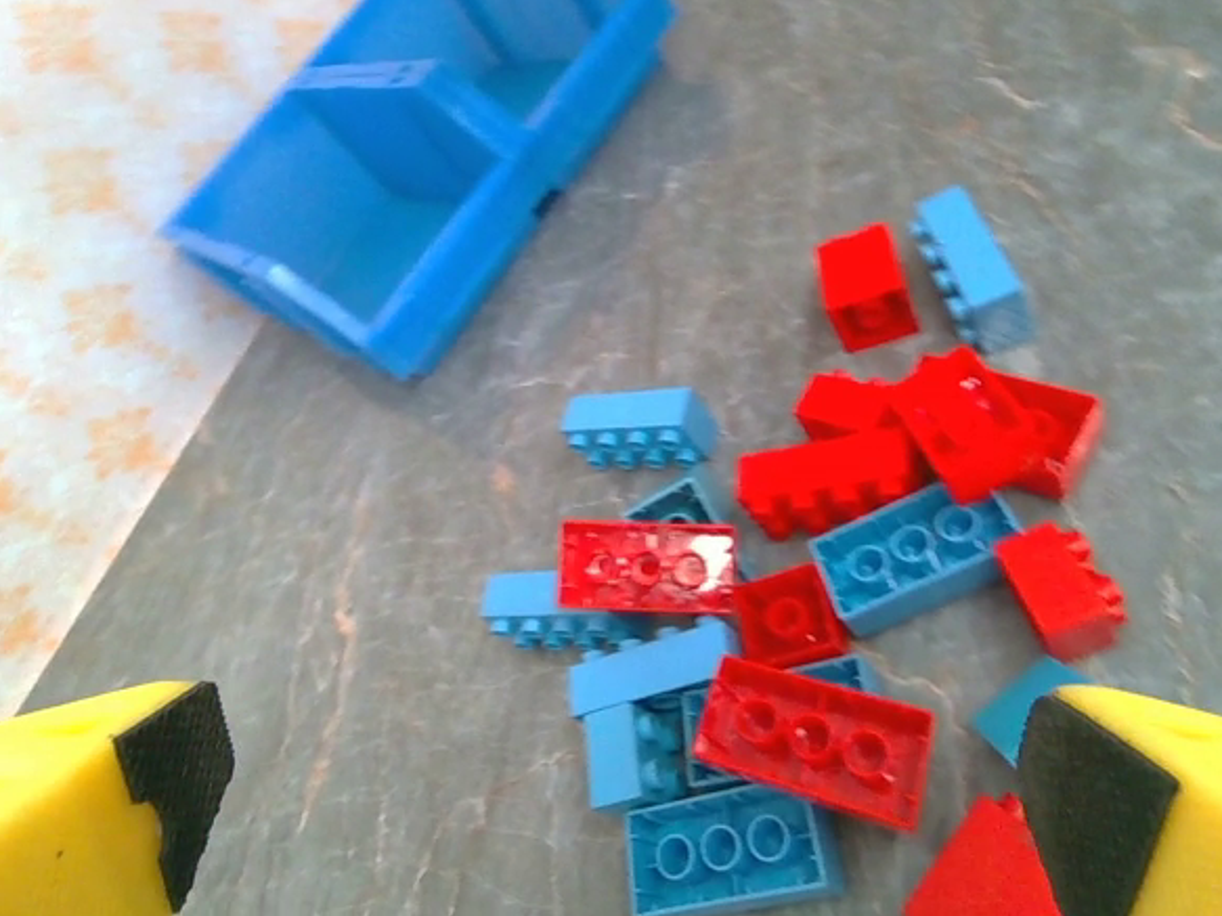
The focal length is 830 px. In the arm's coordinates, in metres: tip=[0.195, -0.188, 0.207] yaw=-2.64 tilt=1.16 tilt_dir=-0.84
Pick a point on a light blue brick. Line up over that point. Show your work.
Light blue brick: pixel (1005, 717)
Where the gripper would land: (945, 898)
Error right in the picture ≈ 0.025 m
Error up in the picture ≈ 0.046 m
Picture right, in the arm's axes = (cos(yaw), sin(yaw)) = (cos(-2.64), sin(-2.64)) = (-0.877, -0.481)
Picture up, in the arm's axes = (-sin(yaw), cos(yaw)) = (0.481, -0.877)
Move = error right × picture right + error up × picture up = 0.025 × (-0.877, -0.481) + 0.046 × (0.481, -0.877) = (0.000, -0.052) m
Target = tip + move = (0.195, -0.188) + (0.000, -0.052) = (0.195, -0.240) m
Distance to move = √(0.000² + (-0.052)²) = 0.052 m
Lined up before the move (within 0.02 m)? 0.052 ≥ 0.02, so no
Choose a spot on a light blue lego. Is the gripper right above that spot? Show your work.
Light blue lego: pixel (982, 288)
Where the gripper would land: (945, 898)
Error right in the picture ≈ 0.058 m
Error up in the picture ≈ 0.194 m
Picture right, in the arm's axes = (cos(yaw), sin(yaw)) = (cos(-2.64), sin(-2.64)) = (-0.877, -0.481)
Picture up, in the arm's axes = (-sin(yaw), cos(yaw)) = (0.481, -0.877)
Move = error right × picture right + error up × picture up = 0.058 × (-0.877, -0.481) + 0.194 × (0.481, -0.877) = (0.042, -0.198) m
Target = tip + move = (0.195, -0.188) + (0.042, -0.198) = (0.237, -0.386) m
Distance to move = √(0.042² + (-0.198)²) = 0.202 m
Lined up (within 0.02 m)? 0.202 ≥ 0.02, so no
